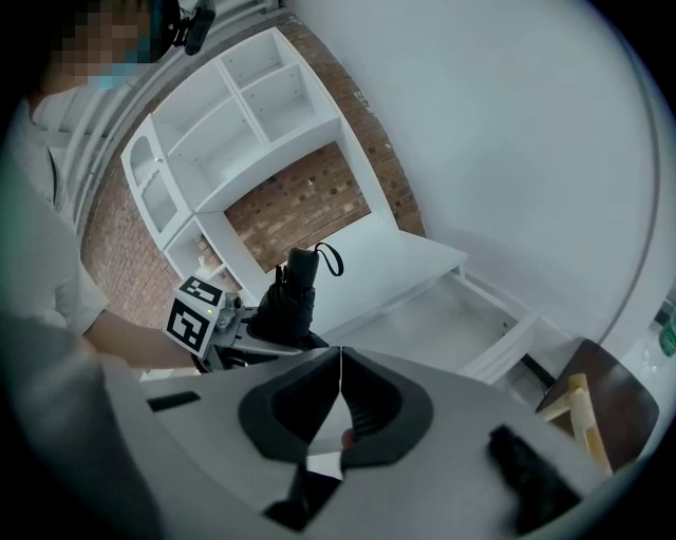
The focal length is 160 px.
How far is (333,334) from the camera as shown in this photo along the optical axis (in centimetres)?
35.0

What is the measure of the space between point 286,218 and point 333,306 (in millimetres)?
659

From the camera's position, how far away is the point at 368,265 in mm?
515

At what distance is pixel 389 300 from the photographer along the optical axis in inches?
12.73

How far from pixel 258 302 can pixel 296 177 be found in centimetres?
67.9

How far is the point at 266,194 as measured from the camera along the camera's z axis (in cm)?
80.8

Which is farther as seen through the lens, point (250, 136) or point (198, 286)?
point (250, 136)

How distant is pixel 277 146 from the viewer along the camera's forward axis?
1.579ft

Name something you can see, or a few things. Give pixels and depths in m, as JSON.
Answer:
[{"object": "umbrella", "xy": [293, 294], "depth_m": 0.196}, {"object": "drawer", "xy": [449, 315], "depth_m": 0.340}]

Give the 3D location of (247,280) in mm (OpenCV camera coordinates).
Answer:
(-433, 60, 689)

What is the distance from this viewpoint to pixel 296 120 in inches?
24.51

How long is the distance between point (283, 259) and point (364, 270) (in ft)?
2.048

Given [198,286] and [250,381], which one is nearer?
[250,381]

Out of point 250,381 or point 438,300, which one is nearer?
point 250,381

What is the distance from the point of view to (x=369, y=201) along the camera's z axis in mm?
776

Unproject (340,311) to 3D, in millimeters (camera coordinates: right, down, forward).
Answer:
(1, 109, 383)

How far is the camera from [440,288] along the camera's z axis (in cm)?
42.0

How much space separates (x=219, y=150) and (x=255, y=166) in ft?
1.338
